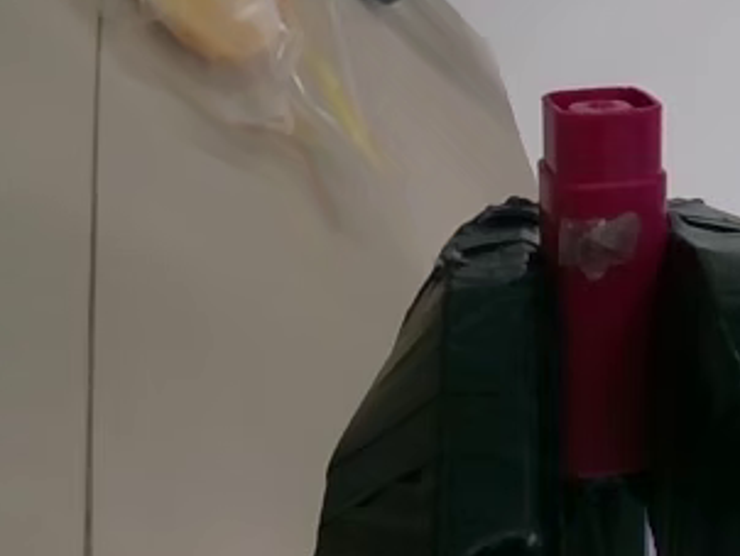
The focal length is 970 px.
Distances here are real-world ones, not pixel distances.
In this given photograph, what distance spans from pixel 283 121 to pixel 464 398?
306 mm

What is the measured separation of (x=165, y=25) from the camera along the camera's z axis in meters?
0.319

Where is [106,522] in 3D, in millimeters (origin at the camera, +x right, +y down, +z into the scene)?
(-54, 51, 217)

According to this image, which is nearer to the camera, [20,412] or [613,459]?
[613,459]

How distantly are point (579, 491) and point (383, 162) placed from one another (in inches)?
13.23

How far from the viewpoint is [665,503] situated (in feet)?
0.259

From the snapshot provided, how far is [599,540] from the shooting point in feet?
0.276

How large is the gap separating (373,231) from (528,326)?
31.8 centimetres

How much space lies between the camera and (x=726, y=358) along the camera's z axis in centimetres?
6.4

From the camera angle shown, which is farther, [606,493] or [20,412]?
[20,412]

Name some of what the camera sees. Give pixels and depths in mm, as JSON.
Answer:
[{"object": "cap", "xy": [604, 209], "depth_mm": 77}]

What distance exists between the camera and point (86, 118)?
28.5cm

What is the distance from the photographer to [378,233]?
1.283 ft

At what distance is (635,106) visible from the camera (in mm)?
81

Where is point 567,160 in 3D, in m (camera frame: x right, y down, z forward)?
(0.016, -0.010, 0.077)

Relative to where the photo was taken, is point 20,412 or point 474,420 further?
point 20,412

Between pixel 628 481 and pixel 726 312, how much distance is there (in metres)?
0.022

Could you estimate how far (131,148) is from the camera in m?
0.294
